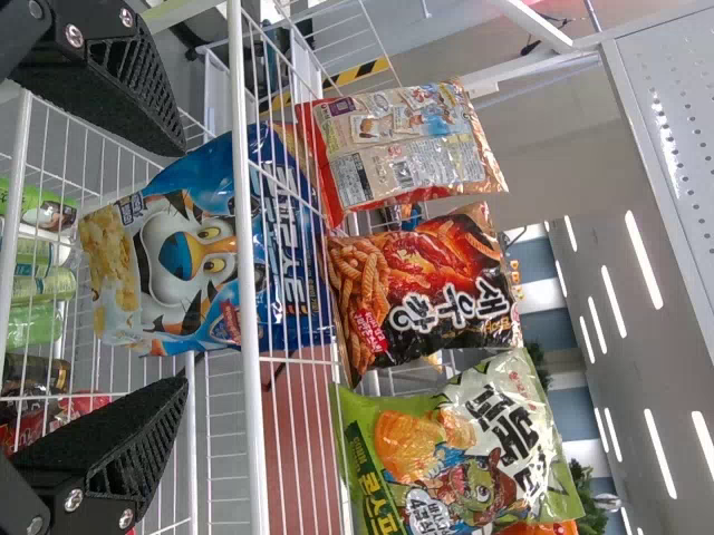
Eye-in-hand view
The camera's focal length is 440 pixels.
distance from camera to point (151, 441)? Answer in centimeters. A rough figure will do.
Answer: 11
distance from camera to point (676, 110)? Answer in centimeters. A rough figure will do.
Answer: 47
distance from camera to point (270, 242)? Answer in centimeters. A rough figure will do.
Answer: 49
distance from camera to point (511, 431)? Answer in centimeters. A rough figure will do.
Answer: 42
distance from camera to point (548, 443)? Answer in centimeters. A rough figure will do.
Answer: 43
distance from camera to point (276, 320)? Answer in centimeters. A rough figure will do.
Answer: 48
